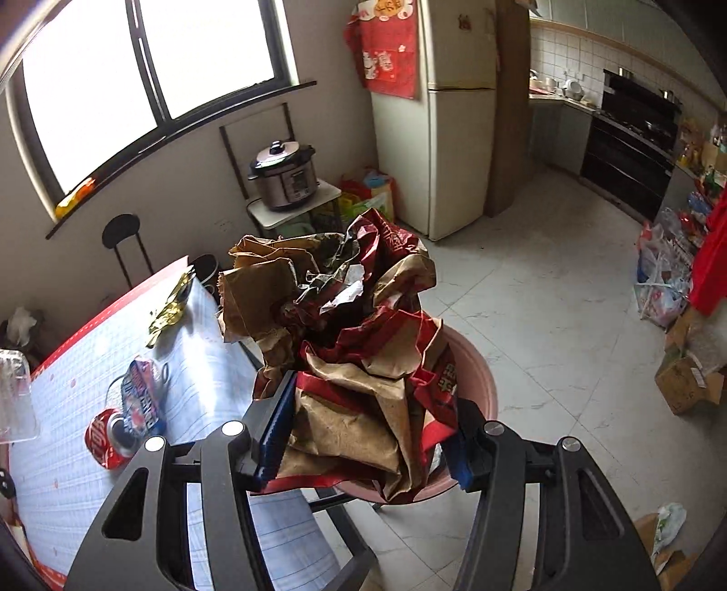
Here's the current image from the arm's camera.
the point at (413, 118) distance to camera: 107.1 centimetres
viewer distance to the point at (473, 297): 127.3 centimetres
the point at (413, 118) / the point at (286, 483) distance: 136.8 centimetres
depth offset the point at (212, 278) relative to the point at (286, 483): 111.7 centimetres
the point at (449, 176) / the point at (212, 278) distance: 126.2 centimetres
farther object (the point at (265, 289) | the point at (449, 176)): the point at (449, 176)
measured depth of the point at (419, 142): 114.4 centimetres
